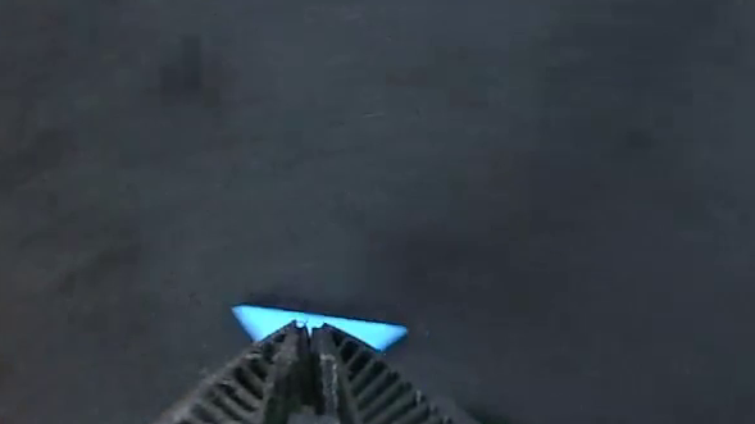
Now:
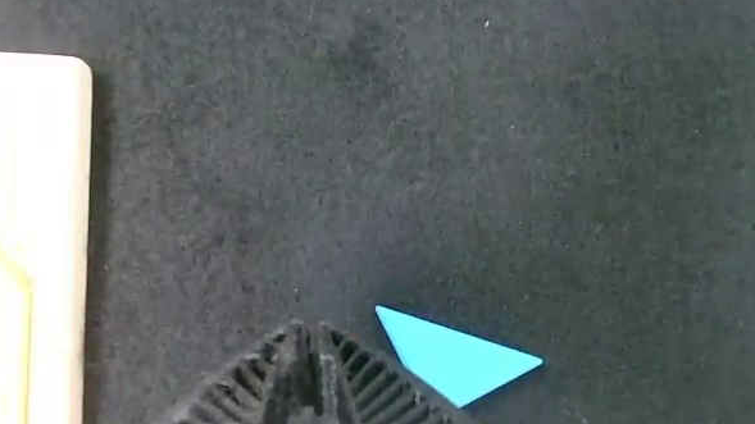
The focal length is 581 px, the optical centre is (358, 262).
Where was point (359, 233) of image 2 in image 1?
[219, 236]
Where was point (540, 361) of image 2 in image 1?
[405, 331]
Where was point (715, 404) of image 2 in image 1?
[588, 345]
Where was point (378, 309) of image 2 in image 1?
[239, 308]
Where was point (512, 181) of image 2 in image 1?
[360, 163]
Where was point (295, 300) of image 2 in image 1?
[165, 310]
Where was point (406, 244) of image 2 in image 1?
[266, 239]
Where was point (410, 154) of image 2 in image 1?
[257, 152]
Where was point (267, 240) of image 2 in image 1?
[129, 256]
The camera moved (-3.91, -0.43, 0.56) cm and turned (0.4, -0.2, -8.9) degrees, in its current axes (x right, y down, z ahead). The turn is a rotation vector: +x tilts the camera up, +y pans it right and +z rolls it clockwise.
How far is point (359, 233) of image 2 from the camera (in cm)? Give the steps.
Match in image 1: (219, 236)
Lens distortion: small
With the camera's turn undone = (219, 236) rotated by (-0.4, 0.2, 8.9) degrees = (227, 219)
Disparity in x = 227 - 359 = -132 px
Pixels from centre = 227 - 358 = -131 px
Depth = (focal length × move right - pixels from centre × move ahead) / disparity = (581 × (-3.91) - (-131) × 0.56) / (-132) = (-2271.71 - (-73.36)) / (-132) = -2198.35 / (-132) = 16.7 cm
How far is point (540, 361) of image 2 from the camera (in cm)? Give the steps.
Match in image 1: (405, 331)
Lens distortion: small
With the camera's turn undone = (405, 331) rotated by (-0.4, 0.2, 8.9) degrees = (396, 342)
Disparity in x = 396 - 540 = -144 px
Pixels from centre = 396 - 358 = 38 px
Depth = (focal length × move right - pixels from centre × move ahead) / disparity = (581 × (-3.91) - 38 × 0.56) / (-144) = (-2271.71 - 21.28) / (-144) = -2292.99 / (-144) = 15.9 cm
